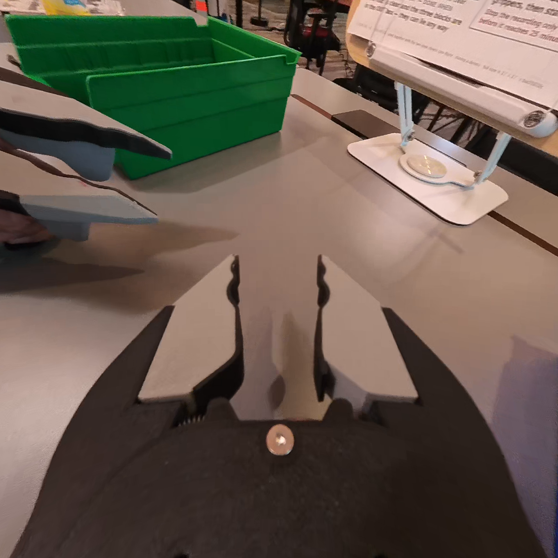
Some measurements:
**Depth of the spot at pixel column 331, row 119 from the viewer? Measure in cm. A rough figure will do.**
Maybe 48 cm.

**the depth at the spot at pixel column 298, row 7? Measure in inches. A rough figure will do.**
Depth: 82 in.

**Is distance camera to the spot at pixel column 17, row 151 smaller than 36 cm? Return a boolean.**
true

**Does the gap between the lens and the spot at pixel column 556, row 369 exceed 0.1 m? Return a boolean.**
true

